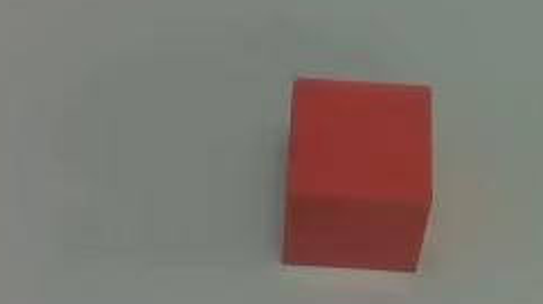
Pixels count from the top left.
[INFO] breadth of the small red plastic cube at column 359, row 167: 3.9 centimeters
